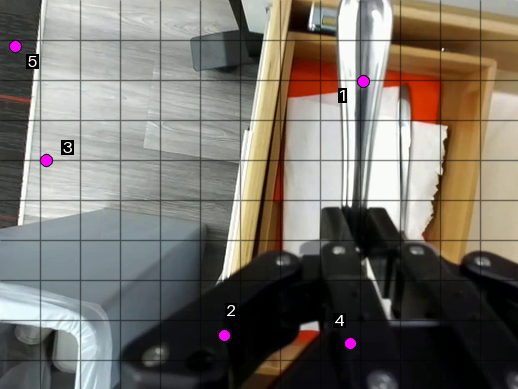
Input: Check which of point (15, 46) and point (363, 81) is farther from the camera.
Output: My answer is point (15, 46).
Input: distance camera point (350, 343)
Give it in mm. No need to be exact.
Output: Maybe 77 millimetres.
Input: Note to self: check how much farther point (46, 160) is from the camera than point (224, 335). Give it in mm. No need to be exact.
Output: Around 1002 millimetres, I think.
